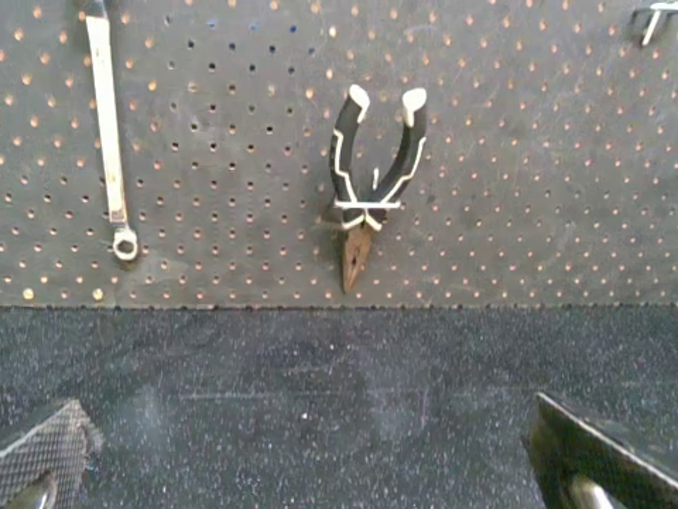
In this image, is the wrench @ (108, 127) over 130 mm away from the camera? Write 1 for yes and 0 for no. 1
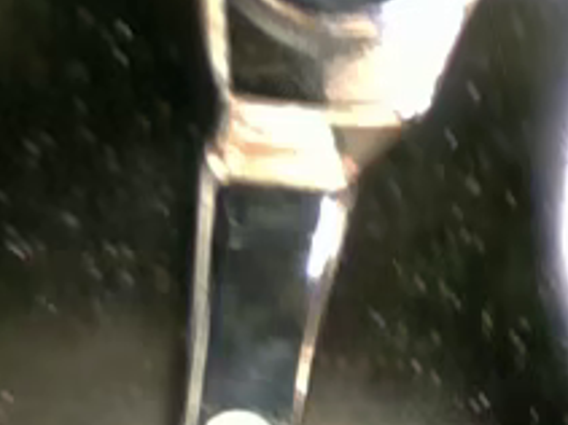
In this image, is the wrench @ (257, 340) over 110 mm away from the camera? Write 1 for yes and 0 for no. 0
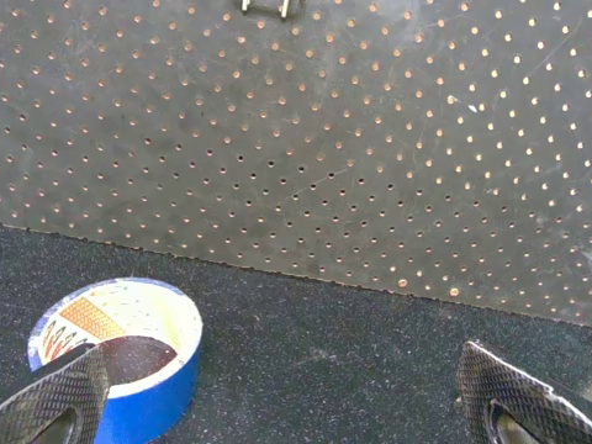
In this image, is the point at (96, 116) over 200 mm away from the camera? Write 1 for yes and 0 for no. 1
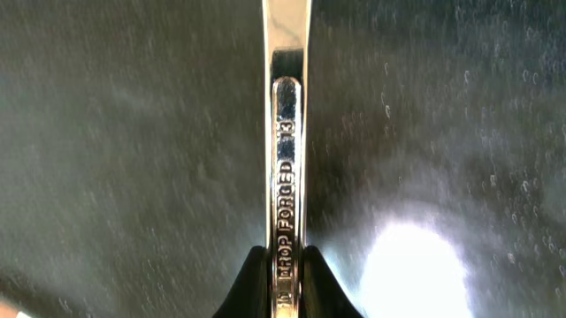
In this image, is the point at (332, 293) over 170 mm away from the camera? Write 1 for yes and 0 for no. 0
